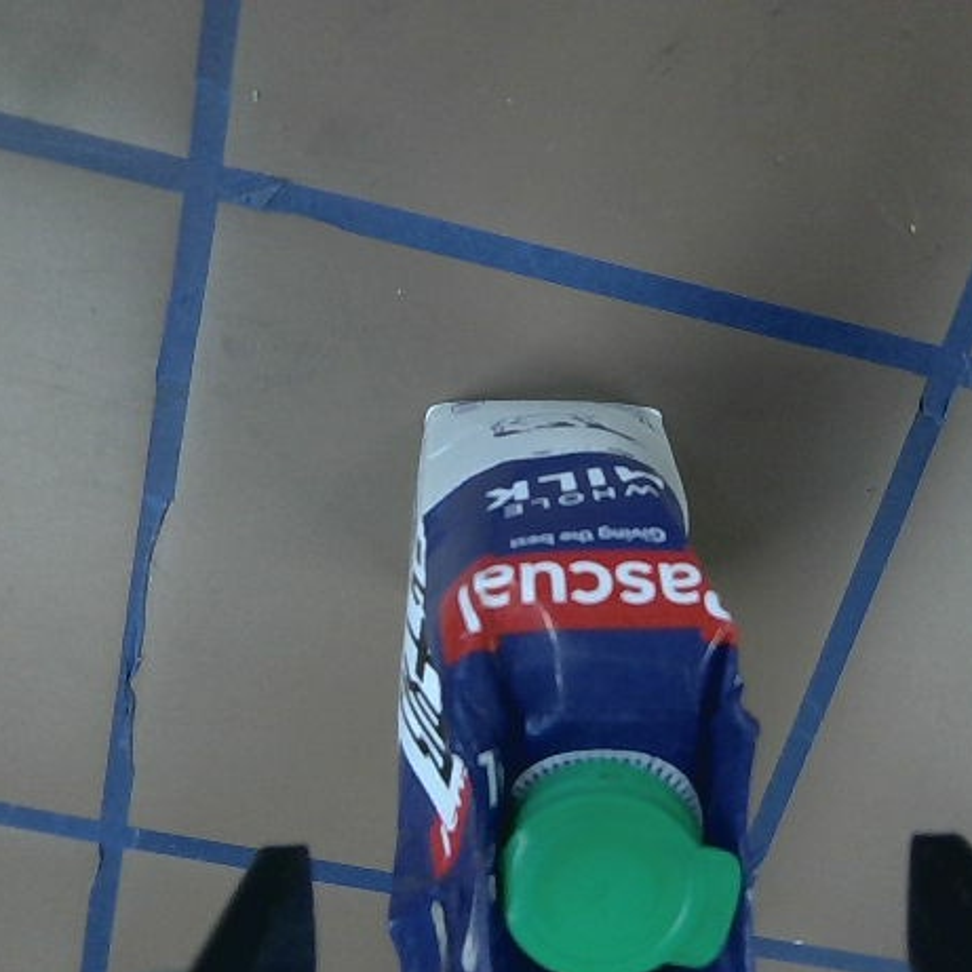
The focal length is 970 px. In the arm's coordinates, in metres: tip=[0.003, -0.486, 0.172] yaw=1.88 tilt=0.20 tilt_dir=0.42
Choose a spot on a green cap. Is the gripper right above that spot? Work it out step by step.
Green cap: at (618, 895)
Where the gripper would land: (605, 865)
Error right in the image ≈ 0.000 m
Error up in the image ≈ 0.009 m, ignoring height (the point only appears below the landing spot because of the viewpoint)
Image right, in the arm's axes = (cos(yaw), sin(yaw)) = (cos(1.88), sin(1.88)) = (-0.304, 0.953)
Image up, in the arm's axes = (-sin(yaw), cos(yaw)) = (-0.953, -0.304)
Move = error right * image right + error up * image up = 0.000 * (-0.304, 0.953) + 0.009 * (-0.953, -0.304) = (-0.009, -0.003) m
Goal = tip + move = (0.003, -0.486) + (-0.009, -0.003) = (-0.006, -0.489) m
Length of the move = sqrt((-0.009)^2 + (-0.003)^2) = 0.009 m
Lined up (within 0.02 m)? 0.009 < 0.02, so yes
